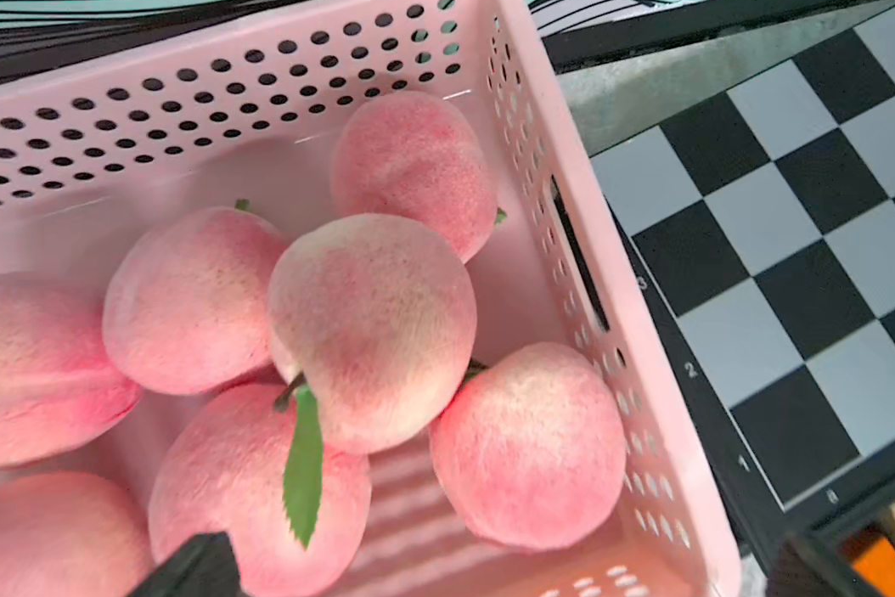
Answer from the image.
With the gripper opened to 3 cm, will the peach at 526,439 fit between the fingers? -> no
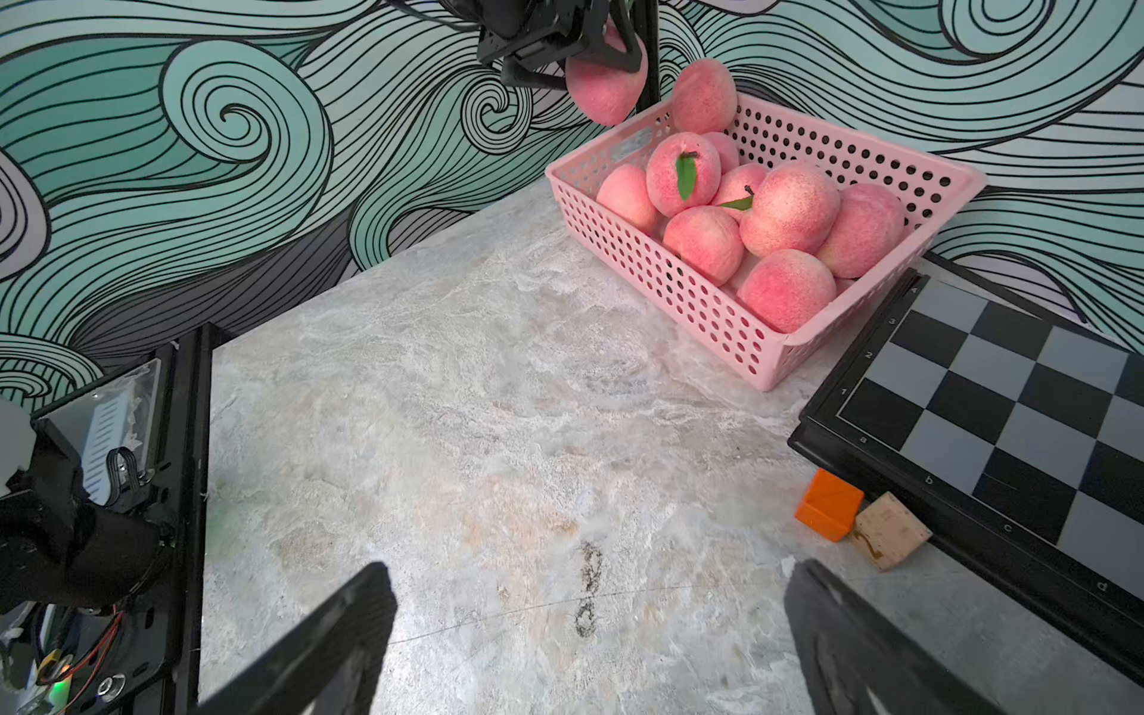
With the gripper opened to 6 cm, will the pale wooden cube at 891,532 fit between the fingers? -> yes
